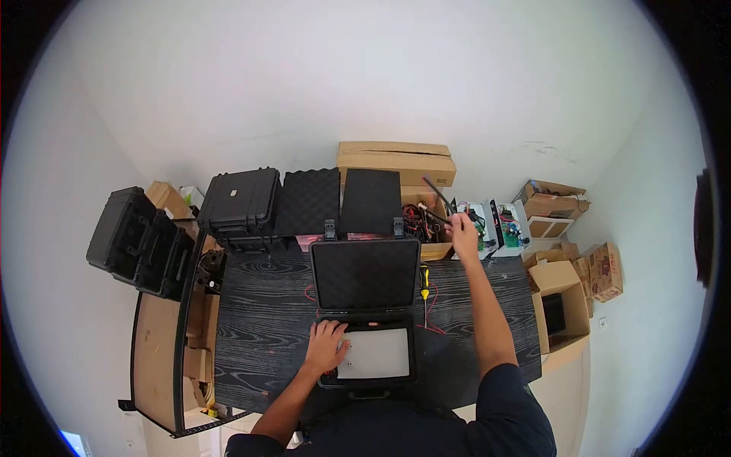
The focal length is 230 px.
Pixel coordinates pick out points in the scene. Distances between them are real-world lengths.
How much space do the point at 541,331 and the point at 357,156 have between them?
112.0cm

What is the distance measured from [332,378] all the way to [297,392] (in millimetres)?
125

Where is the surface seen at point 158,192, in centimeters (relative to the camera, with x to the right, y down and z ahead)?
(-119.4, -21.3, 102.3)

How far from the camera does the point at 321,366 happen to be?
513 millimetres

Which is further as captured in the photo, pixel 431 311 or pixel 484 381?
pixel 431 311

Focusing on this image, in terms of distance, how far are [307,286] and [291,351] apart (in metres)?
0.23

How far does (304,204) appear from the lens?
2.356 feet

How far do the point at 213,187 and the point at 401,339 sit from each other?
0.78 meters

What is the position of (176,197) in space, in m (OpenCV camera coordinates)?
(-1.155, -0.199, 1.169)

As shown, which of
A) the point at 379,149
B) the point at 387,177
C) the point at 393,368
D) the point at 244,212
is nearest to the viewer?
the point at 393,368

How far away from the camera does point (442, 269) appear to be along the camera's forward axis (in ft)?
2.55

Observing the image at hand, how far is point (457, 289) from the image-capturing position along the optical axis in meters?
0.76

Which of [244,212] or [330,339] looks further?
[244,212]

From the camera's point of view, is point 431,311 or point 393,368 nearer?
point 393,368

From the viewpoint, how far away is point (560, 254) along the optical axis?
1332 millimetres

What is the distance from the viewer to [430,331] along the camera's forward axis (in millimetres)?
671

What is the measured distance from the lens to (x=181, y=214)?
1237mm

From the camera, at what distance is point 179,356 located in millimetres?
531

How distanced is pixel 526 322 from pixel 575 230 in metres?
1.55

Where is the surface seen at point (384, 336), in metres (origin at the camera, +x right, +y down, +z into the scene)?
(0.081, 0.306, 0.604)

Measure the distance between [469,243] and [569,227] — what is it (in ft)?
5.91

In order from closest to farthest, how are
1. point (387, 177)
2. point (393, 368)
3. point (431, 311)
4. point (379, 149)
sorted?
1. point (393, 368)
2. point (431, 311)
3. point (387, 177)
4. point (379, 149)

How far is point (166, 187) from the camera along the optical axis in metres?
1.05
